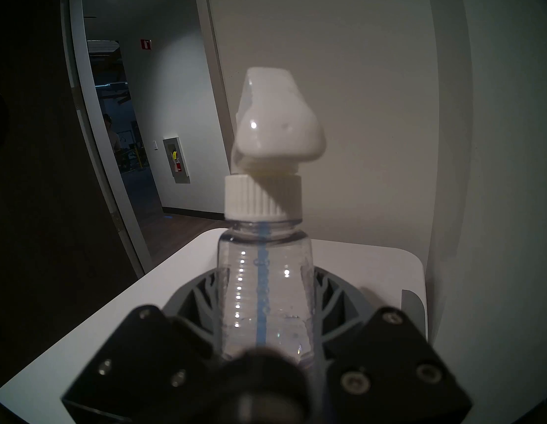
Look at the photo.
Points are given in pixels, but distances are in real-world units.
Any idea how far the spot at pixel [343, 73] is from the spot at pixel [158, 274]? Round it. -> 20 inches
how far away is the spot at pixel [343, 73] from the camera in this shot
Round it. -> 16 inches
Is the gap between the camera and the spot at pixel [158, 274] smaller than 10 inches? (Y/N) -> N
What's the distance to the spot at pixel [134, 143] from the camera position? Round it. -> 152 inches
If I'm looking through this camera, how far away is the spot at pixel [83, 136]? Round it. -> 39 inches
